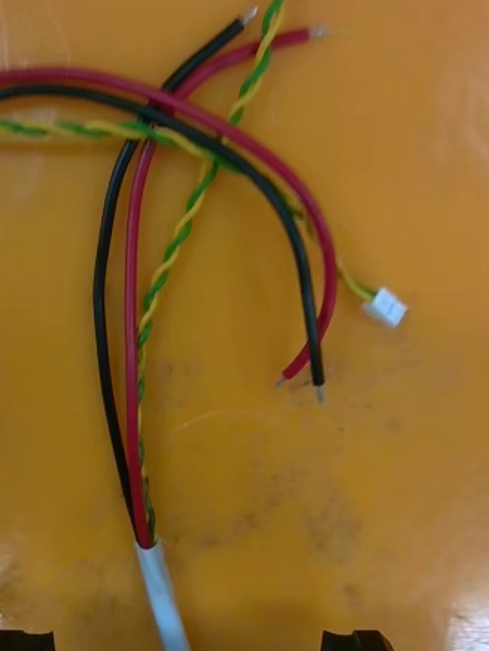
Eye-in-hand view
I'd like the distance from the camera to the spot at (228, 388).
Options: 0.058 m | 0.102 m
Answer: 0.102 m
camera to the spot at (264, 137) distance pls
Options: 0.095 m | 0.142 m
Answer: 0.095 m
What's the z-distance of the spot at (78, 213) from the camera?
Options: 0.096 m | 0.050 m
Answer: 0.096 m
